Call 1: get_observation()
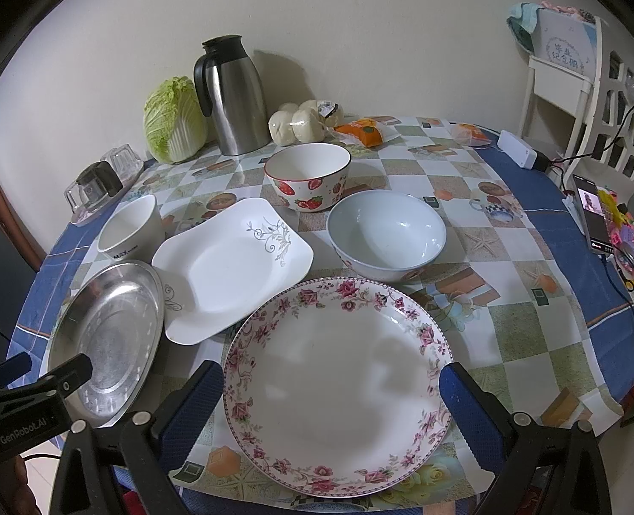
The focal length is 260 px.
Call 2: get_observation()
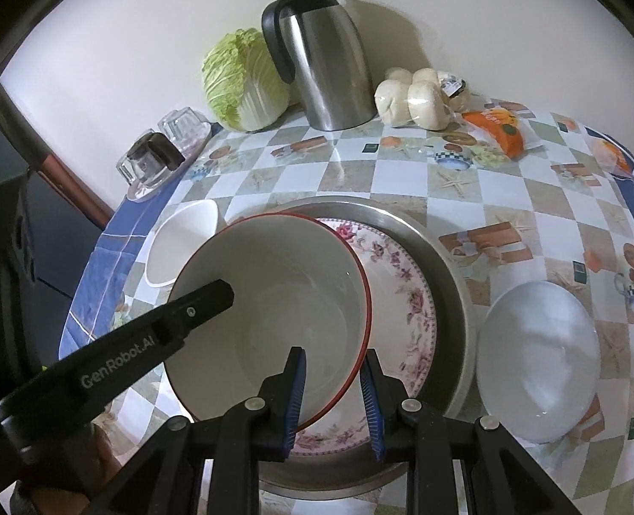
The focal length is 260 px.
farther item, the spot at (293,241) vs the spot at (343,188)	The spot at (343,188).
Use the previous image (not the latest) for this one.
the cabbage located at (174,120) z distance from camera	45.6 centimeters.
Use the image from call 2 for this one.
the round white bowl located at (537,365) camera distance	14.9 centimeters.
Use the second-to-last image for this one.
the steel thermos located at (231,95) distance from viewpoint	43.5 centimeters.
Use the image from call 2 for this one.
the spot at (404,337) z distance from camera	16.8 centimeters.
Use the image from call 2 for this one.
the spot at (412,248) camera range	18.2 centimeters.
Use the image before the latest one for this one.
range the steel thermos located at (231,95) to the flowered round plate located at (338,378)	52.7 centimeters.
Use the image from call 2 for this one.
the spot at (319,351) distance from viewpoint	15.3 centimeters.
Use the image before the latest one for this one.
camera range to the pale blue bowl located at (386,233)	27.9 centimeters.
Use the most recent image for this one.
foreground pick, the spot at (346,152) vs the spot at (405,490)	The spot at (405,490).
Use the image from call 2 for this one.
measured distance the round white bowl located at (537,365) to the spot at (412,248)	15.5 centimeters.
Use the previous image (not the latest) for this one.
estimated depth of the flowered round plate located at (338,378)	19.3 centimeters.
